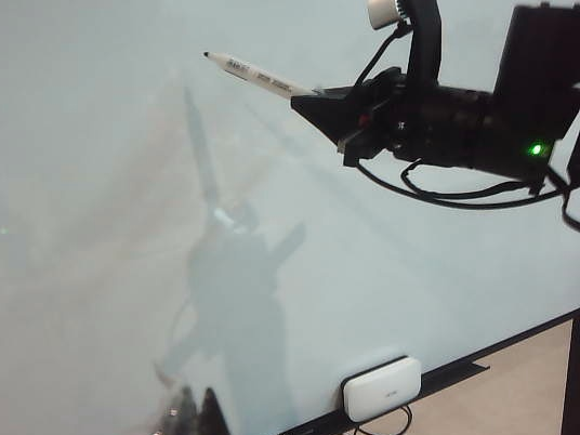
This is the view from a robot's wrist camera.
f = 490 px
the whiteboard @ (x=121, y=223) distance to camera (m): 0.519
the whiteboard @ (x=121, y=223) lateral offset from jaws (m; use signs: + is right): -0.123
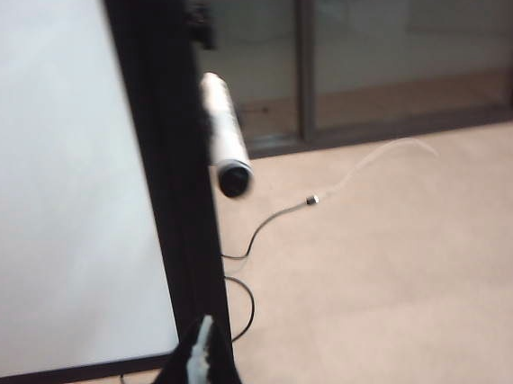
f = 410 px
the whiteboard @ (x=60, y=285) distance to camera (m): 0.253
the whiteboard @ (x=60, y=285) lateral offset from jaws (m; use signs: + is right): -0.106
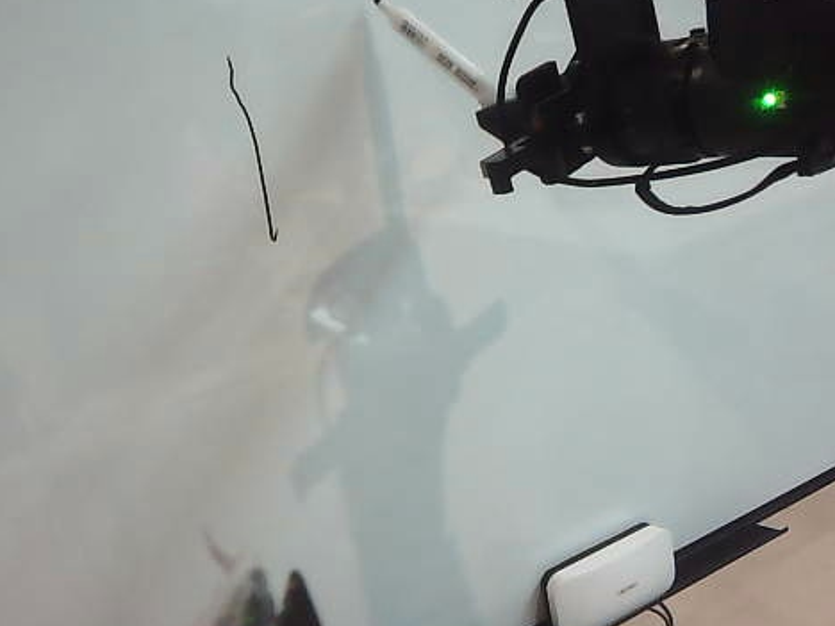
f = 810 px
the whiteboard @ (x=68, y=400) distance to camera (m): 0.510
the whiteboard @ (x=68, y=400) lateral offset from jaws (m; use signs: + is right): -0.171
